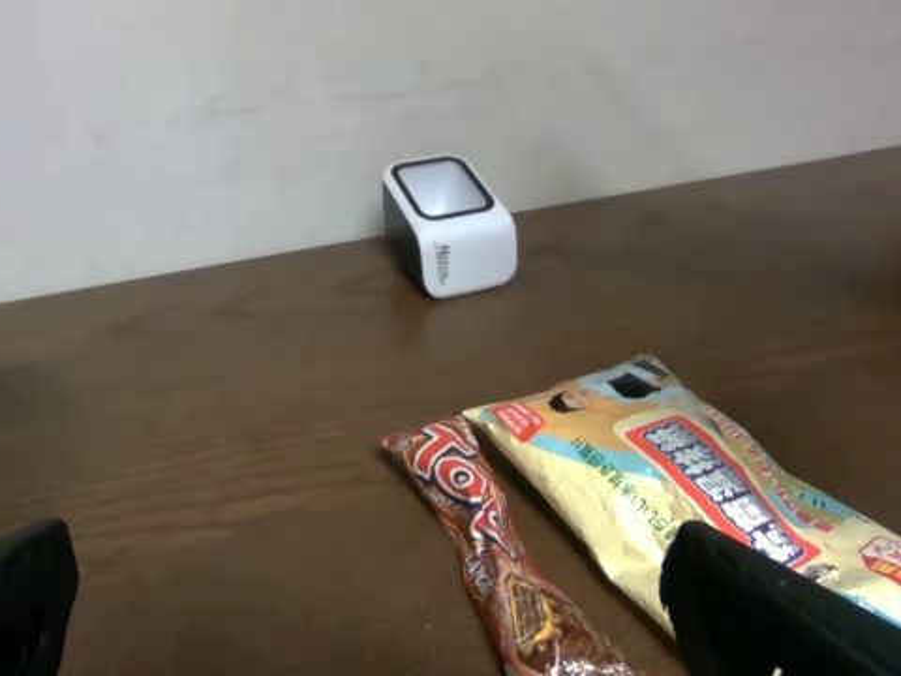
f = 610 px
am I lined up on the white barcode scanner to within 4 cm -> Nope.
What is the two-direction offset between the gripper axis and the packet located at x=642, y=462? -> Right 13.0 cm and down 10.4 cm.
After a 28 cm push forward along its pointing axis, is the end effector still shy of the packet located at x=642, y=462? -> Nope.
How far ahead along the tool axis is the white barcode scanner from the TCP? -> Approx. 41.6 cm.
